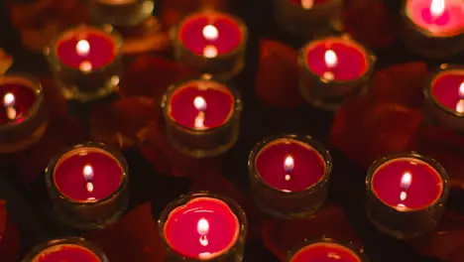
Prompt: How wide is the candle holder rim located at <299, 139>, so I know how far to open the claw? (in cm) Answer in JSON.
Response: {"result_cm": 4.3}

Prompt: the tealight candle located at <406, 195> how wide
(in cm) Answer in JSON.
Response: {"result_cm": 4.3}

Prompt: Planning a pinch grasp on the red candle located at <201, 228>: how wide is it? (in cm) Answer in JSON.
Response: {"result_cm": 3.7}

